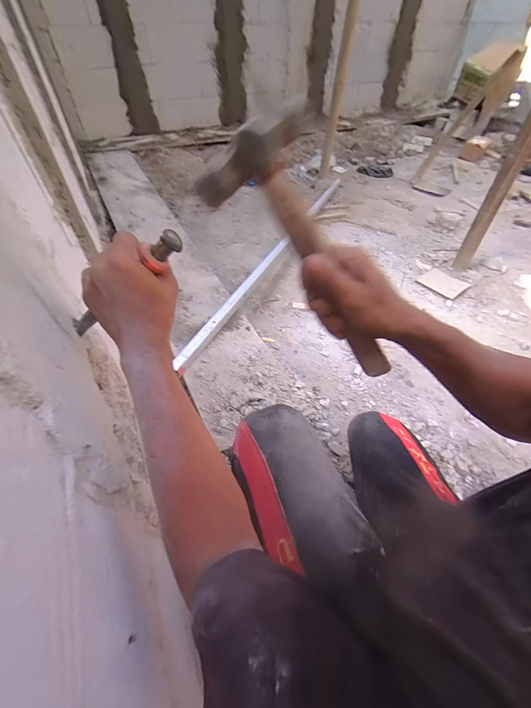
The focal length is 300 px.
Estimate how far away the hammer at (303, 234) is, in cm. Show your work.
Opposite edges: (289, 110), (377, 376)
True size across the line of sight ≈ 28.5 cm
Size in the image = √((377 − 289)² + (376 − 110)²) = 280 px
Depth = focal length × true size / size in the image = 300 × 28.5 / 280 = 30.5 cm
